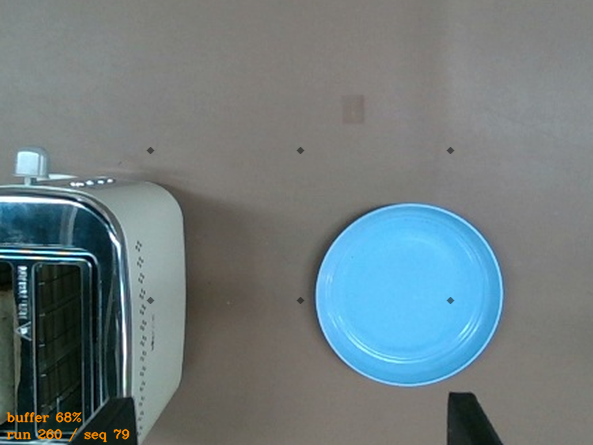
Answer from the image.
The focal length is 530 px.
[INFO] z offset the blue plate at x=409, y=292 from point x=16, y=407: 14.8 cm.
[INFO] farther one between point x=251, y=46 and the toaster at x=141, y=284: Point x=251, y=46.
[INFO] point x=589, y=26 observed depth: 52.9 cm.
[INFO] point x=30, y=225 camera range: 39.8 cm.
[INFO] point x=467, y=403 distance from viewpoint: 13.8 cm.
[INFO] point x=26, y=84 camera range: 57.0 cm.
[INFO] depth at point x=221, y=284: 58.7 cm.
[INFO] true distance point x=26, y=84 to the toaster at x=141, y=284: 28.6 cm.
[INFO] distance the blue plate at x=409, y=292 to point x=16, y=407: 37.6 cm.
